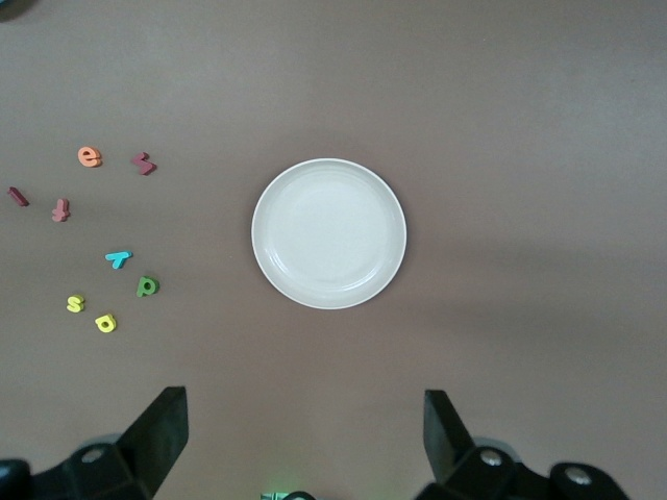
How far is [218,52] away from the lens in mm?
491

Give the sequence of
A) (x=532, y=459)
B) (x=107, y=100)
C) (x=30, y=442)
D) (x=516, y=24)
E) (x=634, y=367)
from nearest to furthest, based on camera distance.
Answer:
(x=516, y=24), (x=107, y=100), (x=634, y=367), (x=532, y=459), (x=30, y=442)

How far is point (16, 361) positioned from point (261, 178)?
49.8 cm

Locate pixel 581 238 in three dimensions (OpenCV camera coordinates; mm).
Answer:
(317, -18, 518)

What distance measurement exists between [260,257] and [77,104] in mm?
309

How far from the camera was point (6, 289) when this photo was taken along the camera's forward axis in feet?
1.96

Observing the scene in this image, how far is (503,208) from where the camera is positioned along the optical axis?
515 mm

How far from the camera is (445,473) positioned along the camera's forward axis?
12.1cm

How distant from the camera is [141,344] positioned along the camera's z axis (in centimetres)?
60.7

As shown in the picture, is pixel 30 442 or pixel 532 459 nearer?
pixel 532 459

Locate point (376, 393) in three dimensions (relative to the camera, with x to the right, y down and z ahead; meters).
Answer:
(0.060, 0.210, 0.596)

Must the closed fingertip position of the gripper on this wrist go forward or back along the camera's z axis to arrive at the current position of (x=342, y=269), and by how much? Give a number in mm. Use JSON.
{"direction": "forward", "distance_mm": 384}

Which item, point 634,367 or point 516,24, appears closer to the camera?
point 516,24

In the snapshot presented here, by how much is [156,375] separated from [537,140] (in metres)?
0.63

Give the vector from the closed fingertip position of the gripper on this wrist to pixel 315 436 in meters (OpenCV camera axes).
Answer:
(-0.022, 0.228, 0.460)

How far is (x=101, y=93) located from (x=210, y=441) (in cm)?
53.3

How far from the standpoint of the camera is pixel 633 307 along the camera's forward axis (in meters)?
0.54

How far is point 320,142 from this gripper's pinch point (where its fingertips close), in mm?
400

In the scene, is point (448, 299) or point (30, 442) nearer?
point (448, 299)

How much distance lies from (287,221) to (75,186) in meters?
0.30

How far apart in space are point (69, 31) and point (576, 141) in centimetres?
64.2

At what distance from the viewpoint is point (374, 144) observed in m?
0.51

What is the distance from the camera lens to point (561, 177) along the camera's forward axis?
1.644 ft

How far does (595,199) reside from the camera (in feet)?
1.66

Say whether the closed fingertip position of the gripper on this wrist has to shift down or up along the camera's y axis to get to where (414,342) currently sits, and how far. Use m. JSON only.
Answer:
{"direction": "down", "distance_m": 0.068}

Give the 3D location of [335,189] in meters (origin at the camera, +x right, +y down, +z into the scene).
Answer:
(-0.001, -0.080, 0.519)

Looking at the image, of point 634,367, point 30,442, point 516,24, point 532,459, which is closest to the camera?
point 516,24
